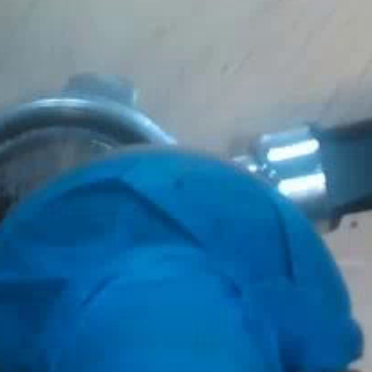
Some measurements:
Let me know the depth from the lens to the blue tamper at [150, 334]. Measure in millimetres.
108 millimetres
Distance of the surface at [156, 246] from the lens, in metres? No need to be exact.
0.13 metres
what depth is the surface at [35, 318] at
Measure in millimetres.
123 millimetres
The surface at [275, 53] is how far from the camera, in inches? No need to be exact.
11 inches
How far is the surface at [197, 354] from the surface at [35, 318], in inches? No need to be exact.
1 inch
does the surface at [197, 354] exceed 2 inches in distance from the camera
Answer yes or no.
yes
